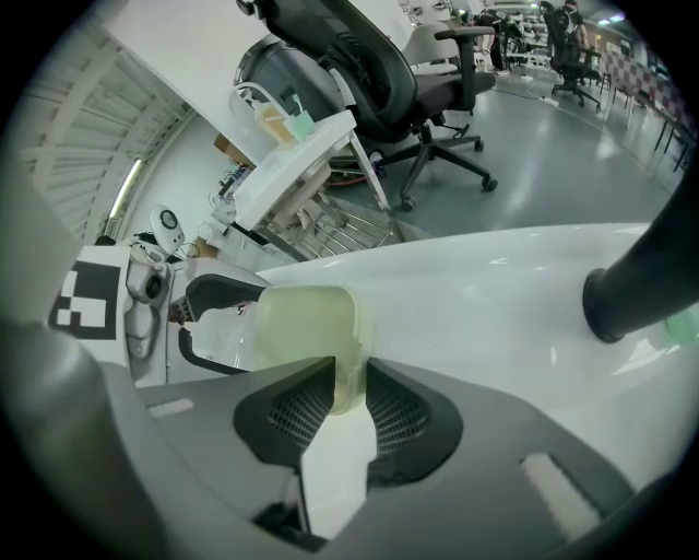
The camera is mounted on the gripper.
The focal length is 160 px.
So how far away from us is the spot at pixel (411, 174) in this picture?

662 mm

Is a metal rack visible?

yes

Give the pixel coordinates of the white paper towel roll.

I don't see any white paper towel roll in this image.

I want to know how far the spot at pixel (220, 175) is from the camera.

2803 mm

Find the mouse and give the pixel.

I can't spot any mouse.

